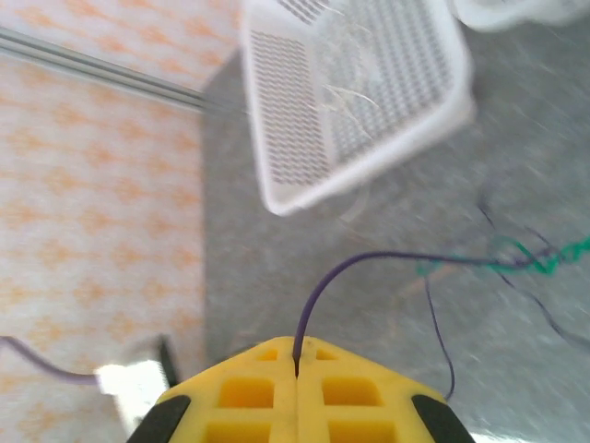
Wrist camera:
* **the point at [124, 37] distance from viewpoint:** 28.1 inches
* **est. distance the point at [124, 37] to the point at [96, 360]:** 24.8 inches
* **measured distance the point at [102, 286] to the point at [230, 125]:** 16.2 inches
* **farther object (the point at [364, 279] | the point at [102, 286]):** the point at [102, 286]
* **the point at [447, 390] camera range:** 13.8 inches
